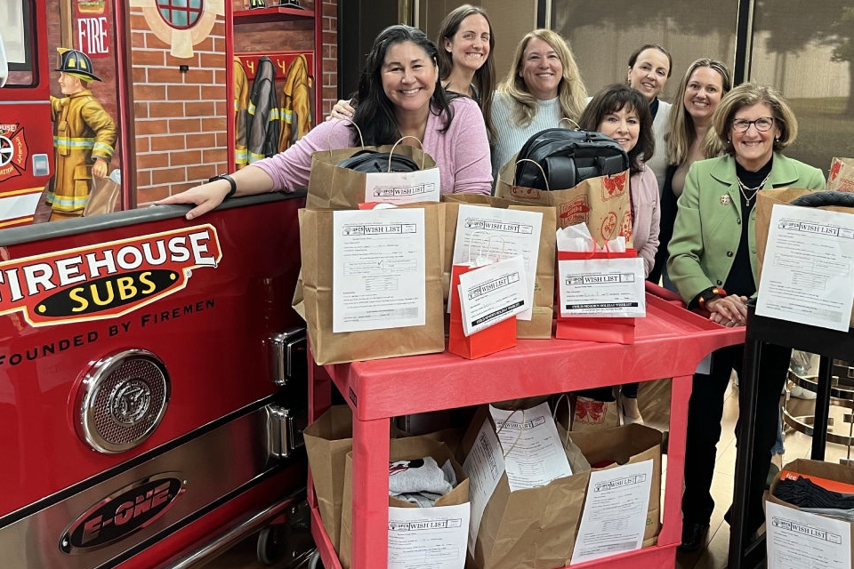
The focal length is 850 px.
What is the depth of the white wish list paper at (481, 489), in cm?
181.7
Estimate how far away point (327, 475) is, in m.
1.802
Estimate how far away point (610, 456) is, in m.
2.023
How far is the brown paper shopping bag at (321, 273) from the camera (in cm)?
156.5
